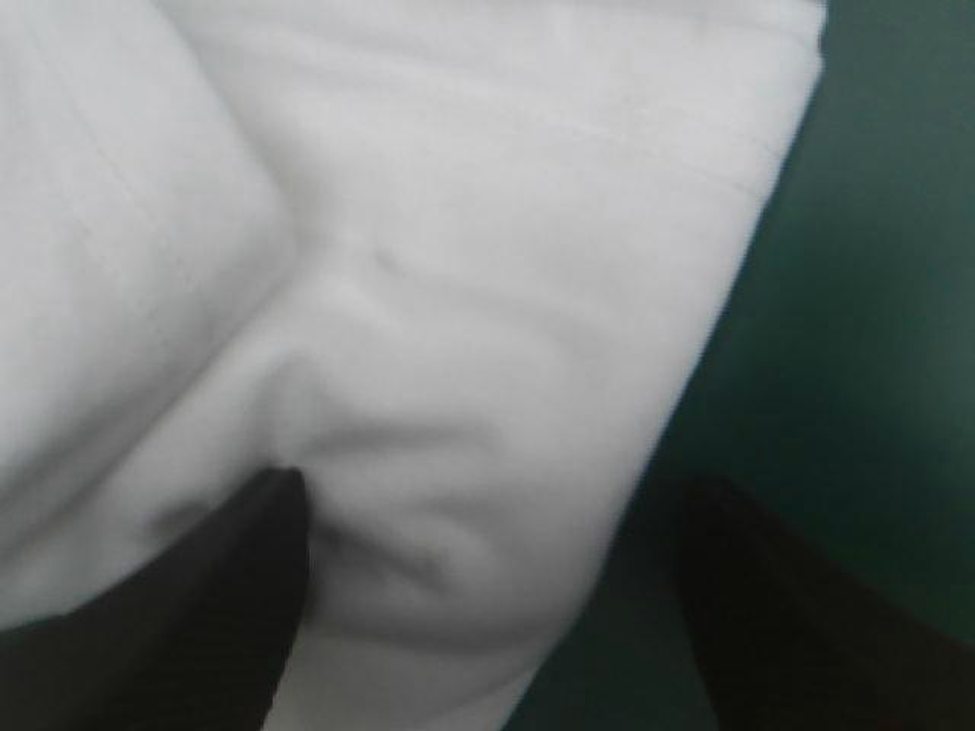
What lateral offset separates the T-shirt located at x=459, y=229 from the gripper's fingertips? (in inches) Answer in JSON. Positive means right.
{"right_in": -0.2}
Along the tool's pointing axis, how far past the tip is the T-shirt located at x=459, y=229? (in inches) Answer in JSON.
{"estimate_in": 0.7}
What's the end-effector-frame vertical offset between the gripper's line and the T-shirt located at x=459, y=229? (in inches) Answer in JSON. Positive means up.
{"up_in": 1.8}
